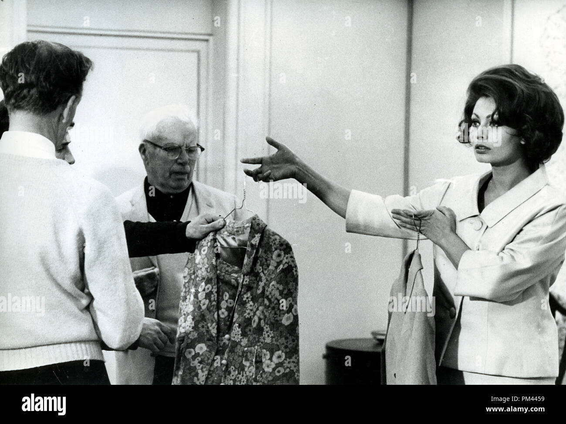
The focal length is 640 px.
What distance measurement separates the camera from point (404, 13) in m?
2.76

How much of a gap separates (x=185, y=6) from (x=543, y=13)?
154cm

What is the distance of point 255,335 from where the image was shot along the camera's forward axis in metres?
2.28

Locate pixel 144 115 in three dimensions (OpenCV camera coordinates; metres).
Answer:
(-0.57, -0.39, 2.60)

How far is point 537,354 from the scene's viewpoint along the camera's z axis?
237cm

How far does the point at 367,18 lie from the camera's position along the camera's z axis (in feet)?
8.95

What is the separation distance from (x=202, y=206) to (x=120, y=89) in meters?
0.58

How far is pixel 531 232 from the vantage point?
2353 mm

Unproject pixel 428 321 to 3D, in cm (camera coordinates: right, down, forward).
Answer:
(54, 41, 238)

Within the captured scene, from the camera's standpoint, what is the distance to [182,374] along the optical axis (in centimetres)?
230

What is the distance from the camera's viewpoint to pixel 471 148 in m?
2.67

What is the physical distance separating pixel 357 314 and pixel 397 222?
17.1 inches

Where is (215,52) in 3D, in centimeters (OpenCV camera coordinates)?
(-28, -67, 265)

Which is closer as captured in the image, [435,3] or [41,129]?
[41,129]

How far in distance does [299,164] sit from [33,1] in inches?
49.9

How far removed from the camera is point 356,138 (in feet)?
8.93

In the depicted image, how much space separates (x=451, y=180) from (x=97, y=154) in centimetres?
145

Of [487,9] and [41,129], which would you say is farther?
[487,9]

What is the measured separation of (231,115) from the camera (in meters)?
2.64

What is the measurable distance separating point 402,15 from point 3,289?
198 centimetres
